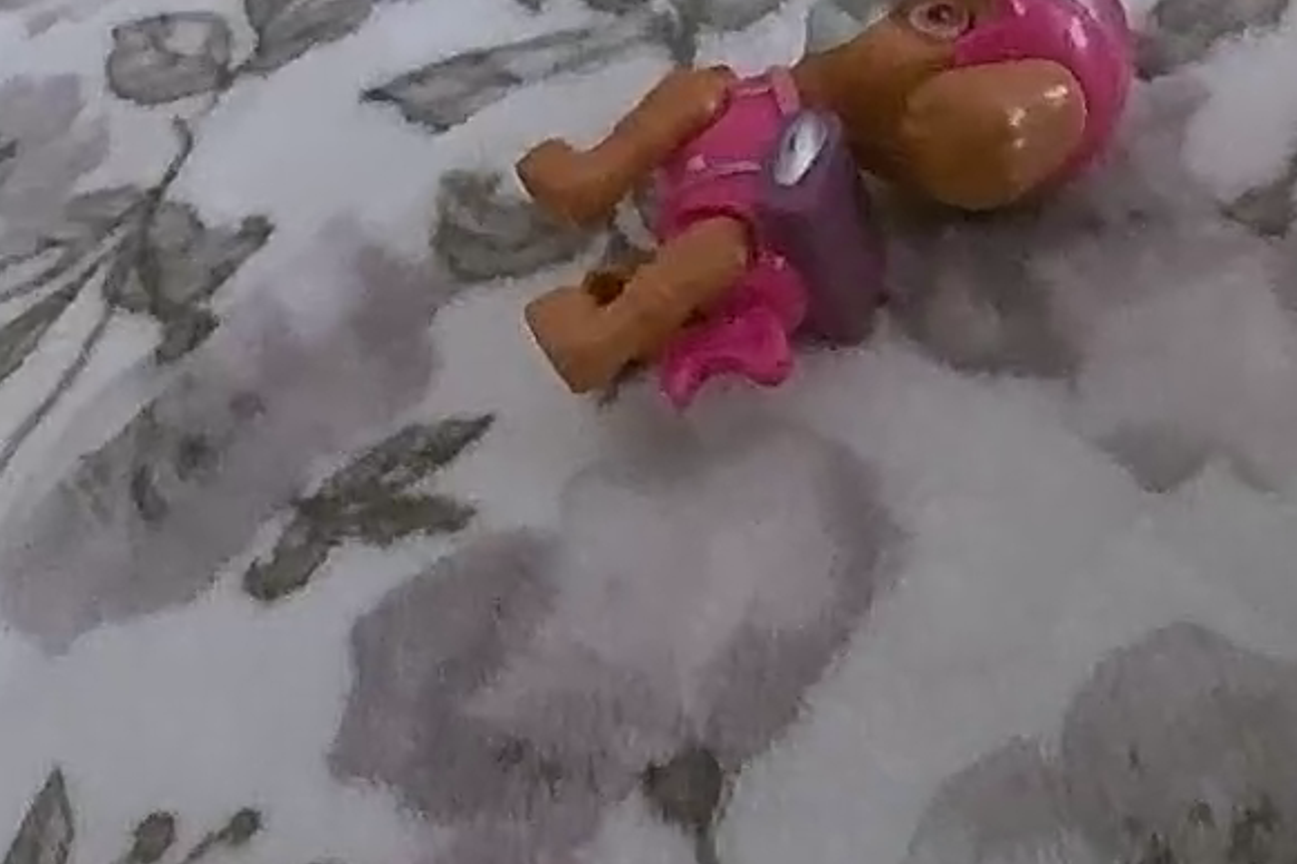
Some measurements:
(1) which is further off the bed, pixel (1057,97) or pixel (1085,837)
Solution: Pixel (1057,97).
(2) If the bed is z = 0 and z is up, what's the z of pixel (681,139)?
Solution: 2.1cm.
